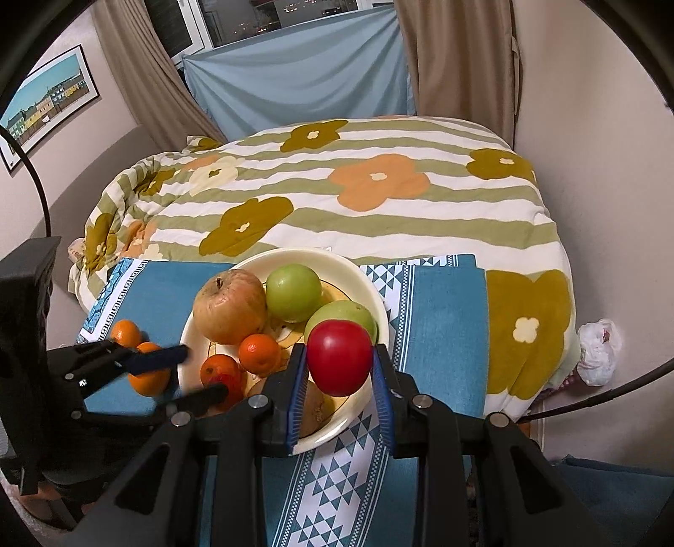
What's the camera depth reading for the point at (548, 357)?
332 mm.
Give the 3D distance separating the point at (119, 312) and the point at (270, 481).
381 mm.
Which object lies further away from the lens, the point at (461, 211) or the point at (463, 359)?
The point at (461, 211).
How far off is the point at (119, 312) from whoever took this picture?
327 mm.
